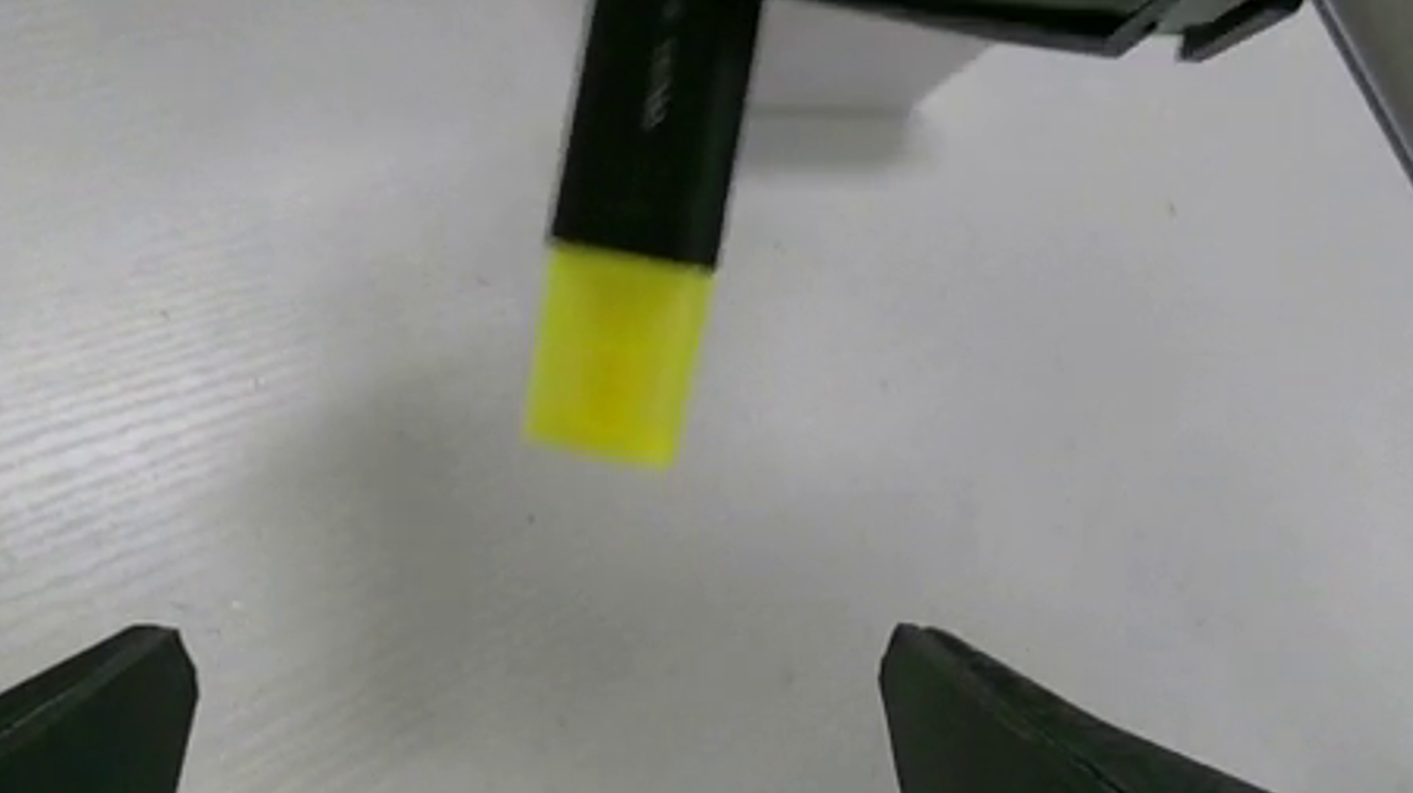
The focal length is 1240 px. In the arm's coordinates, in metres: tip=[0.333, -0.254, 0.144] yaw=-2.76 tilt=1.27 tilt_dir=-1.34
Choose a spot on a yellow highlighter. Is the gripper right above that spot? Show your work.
Yellow highlighter: at (637, 218)
Where the gripper would land: (280, 785)
Error right in the picture: about 0.016 m
Error up in the picture: about 0.067 m
Picture right, in the arm's axes = (cos(yaw), sin(yaw)) = (cos(-2.76), sin(-2.76)) = (-0.928, -0.372)
Picture up, in the arm's axes = (-sin(yaw), cos(yaw)) = (0.372, -0.928)
Move = error right * picture right + error up * picture up = 0.016 * (-0.928, -0.372) + 0.067 * (0.372, -0.928) = (0.010, -0.068) m
New position = tip + move = (0.333, -0.254) + (0.010, -0.068) = (0.343, -0.322) m
Distance to move = sqrt(0.010^2 + (-0.068)^2) = 0.069 m
Lined up (within 0.02 m)? 0.069 >= 0.02, so no
